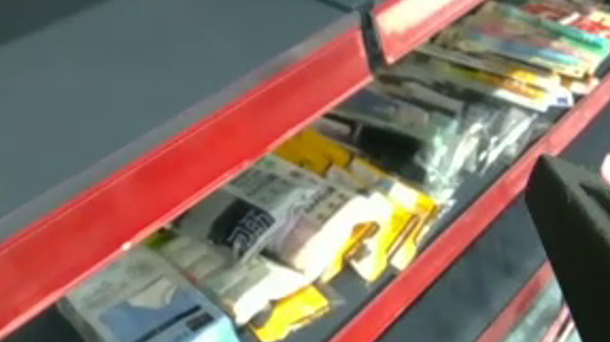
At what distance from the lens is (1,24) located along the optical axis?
454 millimetres

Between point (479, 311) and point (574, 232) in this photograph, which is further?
point (479, 311)

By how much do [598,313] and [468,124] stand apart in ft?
2.917

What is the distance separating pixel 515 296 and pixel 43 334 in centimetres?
91.9

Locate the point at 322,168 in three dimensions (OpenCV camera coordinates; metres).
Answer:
(0.018, 0.000, 0.916)

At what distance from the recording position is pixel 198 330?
0.708 metres

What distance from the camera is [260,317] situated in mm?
770

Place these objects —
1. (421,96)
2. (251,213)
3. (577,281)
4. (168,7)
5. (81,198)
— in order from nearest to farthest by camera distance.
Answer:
(577,281) < (81,198) < (168,7) < (251,213) < (421,96)

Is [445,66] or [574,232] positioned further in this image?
[445,66]

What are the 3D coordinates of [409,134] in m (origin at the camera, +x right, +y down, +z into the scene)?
(0.135, -0.046, 0.965)

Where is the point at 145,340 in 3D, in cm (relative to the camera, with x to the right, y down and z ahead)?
(-16.4, 17.6, 69.1)

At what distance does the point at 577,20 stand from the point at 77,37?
110.3 centimetres

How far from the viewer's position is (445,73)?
113.3 cm

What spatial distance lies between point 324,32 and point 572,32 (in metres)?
0.937

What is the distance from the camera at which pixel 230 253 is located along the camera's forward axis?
2.574 feet

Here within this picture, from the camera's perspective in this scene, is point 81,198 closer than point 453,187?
Yes

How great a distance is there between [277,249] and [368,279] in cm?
11.5

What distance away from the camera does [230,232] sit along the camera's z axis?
0.784 m

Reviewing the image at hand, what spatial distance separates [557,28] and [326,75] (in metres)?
0.935

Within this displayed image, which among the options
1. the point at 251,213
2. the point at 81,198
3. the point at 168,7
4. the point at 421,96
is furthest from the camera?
the point at 421,96

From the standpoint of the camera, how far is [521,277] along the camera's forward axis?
4.550 ft

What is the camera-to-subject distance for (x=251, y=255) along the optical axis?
796 mm

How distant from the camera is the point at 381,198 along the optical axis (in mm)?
858
